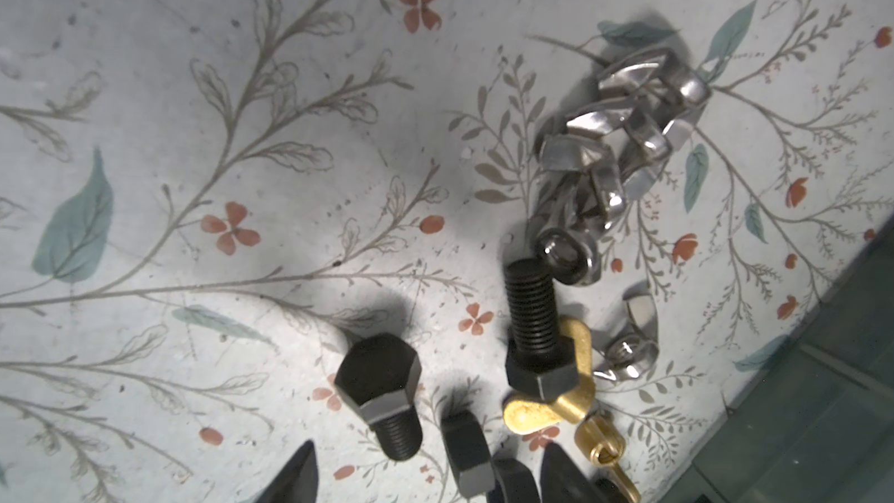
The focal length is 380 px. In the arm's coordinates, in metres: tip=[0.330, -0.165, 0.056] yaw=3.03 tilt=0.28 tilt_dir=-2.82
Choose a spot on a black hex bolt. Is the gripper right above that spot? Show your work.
Black hex bolt: at (377, 377)
Where the gripper would land: (408, 411)
Offset right in the image ≈ -0.008 m
Offset up in the image ≈ 0.009 m
Image right, in the arm's axes = (cos(yaw), sin(yaw)) = (cos(3.03), sin(3.03)) = (-0.994, 0.111)
Image up, in the arm's axes = (-sin(yaw), cos(yaw)) = (-0.111, -0.994)
Move = offset right · image right + offset up · image up = -0.008 · (-0.994, 0.111) + 0.009 · (-0.111, -0.994) = (0.007, -0.010) m
Goal = tip + move = (0.330, -0.165) + (0.007, -0.010) = (0.337, -0.175) m
Length of the move = √(0.007² + (-0.010)²) = 0.012 m
Lined up (within 0.02 m)? 0.012 < 0.02, so yes
